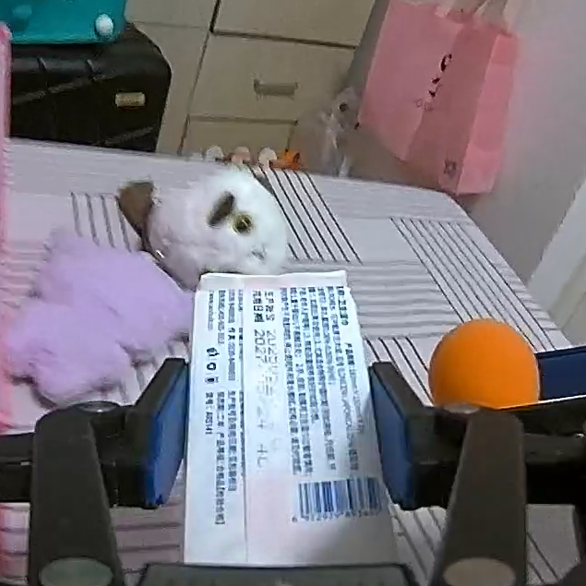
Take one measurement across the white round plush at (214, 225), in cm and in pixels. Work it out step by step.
True span ≈ 7.5 cm
Opposite edges: (148, 237), (282, 214)
Span in pixels = √((282 − 148)² + (237 − 214)²) = 136 px
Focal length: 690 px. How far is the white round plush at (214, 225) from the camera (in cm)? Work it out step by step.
Distance = focal length × true span / span in pixels = 690 × 7.5 / 136 = 38.1 cm
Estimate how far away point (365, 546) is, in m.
0.12
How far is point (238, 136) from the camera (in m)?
1.43
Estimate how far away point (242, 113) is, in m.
1.40
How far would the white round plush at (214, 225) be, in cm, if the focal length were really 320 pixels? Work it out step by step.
Distance = focal length × true span / span in pixels = 320 × 7.5 / 136 = 17.6 cm
